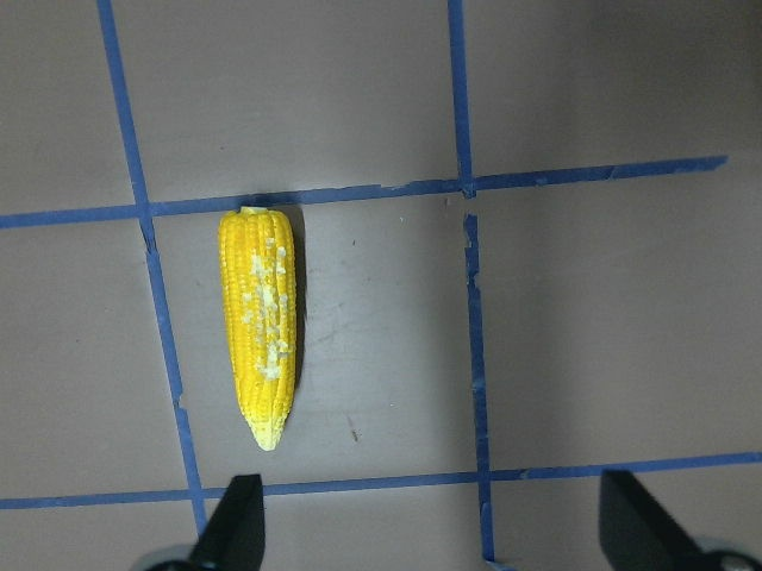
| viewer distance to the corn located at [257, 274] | 37.3 cm |
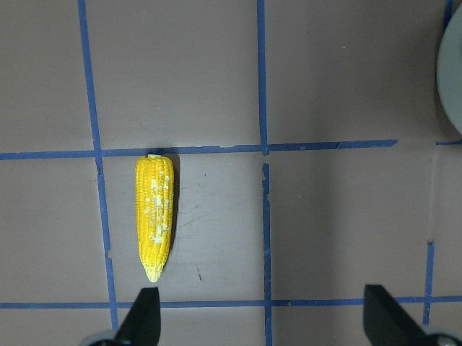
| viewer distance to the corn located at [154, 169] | 44.5 cm |
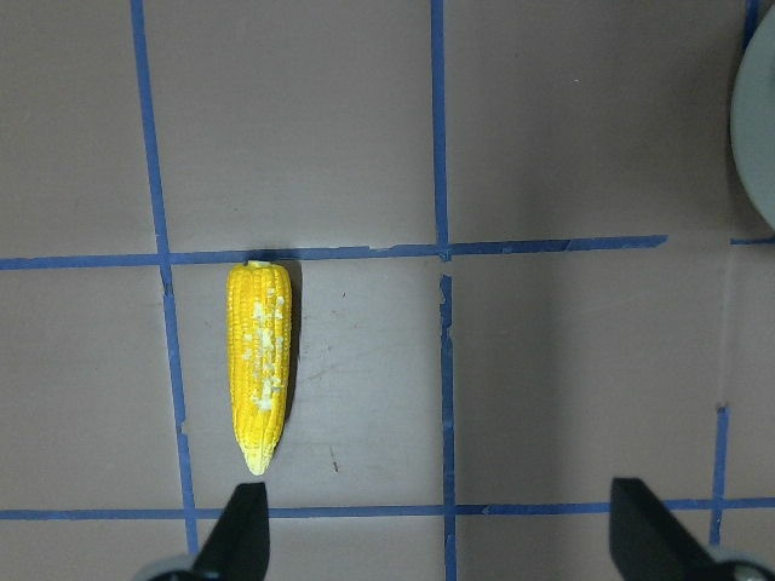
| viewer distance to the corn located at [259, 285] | 44.4 cm |
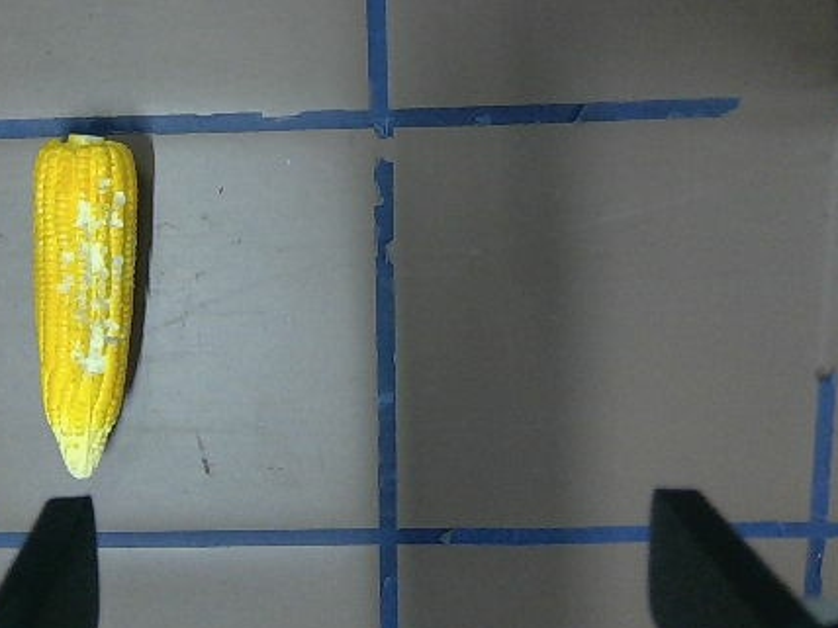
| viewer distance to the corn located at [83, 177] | 44.9 cm |
